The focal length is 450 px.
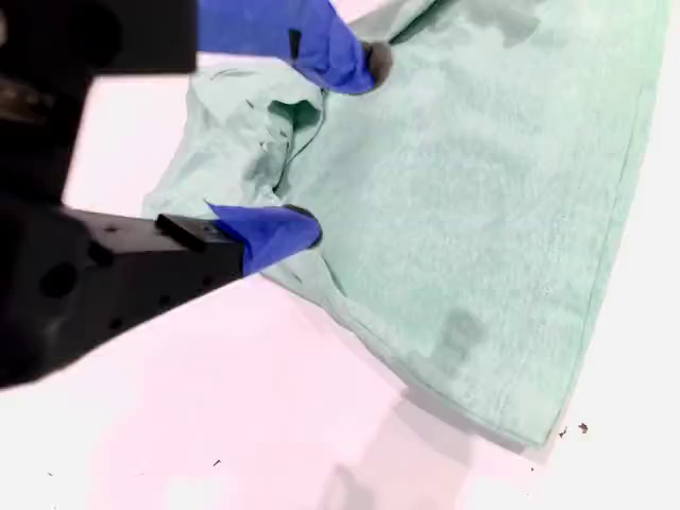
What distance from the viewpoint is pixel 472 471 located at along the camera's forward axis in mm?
176

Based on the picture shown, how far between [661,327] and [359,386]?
12.1cm

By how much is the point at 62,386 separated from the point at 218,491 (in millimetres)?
171

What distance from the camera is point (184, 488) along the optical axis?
252 millimetres

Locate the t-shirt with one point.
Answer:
(478, 213)

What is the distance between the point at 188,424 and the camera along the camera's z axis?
262 millimetres

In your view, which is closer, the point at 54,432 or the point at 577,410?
the point at 577,410

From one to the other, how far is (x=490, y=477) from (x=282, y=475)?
103 millimetres

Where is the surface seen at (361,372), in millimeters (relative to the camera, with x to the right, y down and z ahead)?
(-1, 64, 209)

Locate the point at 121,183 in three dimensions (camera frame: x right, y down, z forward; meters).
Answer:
(-0.179, -0.051, 0.345)

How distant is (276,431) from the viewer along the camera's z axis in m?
0.229

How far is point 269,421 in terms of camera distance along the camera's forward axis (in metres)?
0.232

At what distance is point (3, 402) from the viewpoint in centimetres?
37.2

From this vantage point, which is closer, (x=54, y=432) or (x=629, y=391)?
(x=629, y=391)

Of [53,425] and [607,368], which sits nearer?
[607,368]

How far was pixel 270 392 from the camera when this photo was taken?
0.773ft

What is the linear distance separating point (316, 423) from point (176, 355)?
0.111 meters

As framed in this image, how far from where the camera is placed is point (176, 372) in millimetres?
276
